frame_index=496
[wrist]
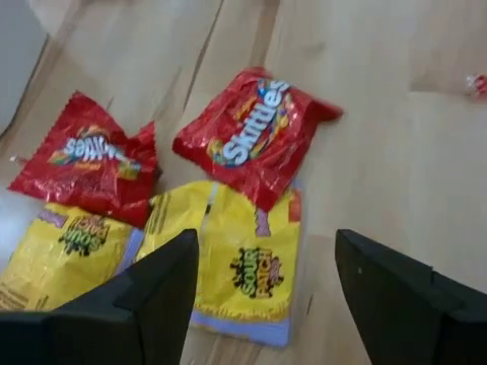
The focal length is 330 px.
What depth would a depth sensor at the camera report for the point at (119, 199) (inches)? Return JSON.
{"result_in": 6.6}
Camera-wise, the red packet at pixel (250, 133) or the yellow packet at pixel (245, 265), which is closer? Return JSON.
{"result": "yellow packet"}
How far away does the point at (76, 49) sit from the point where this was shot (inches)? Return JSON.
{"result_in": 10.0}
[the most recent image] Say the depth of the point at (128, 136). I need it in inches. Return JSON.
{"result_in": 8.2}
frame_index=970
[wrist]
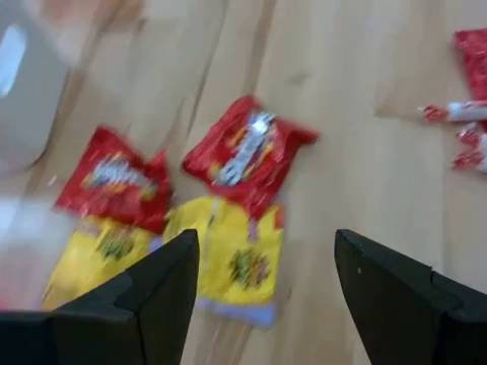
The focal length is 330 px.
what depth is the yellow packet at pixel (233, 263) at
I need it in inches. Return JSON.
{"result_in": 7.9}
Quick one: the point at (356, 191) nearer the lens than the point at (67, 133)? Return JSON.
{"result": true}
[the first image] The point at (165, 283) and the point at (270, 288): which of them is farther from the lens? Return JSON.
{"result": "point at (270, 288)"}
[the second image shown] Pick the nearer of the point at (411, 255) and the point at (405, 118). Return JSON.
{"result": "point at (411, 255)"}
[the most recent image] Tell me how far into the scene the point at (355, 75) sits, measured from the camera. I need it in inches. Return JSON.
{"result_in": 9.6}
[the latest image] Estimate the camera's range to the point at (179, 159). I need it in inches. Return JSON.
{"result_in": 9.7}
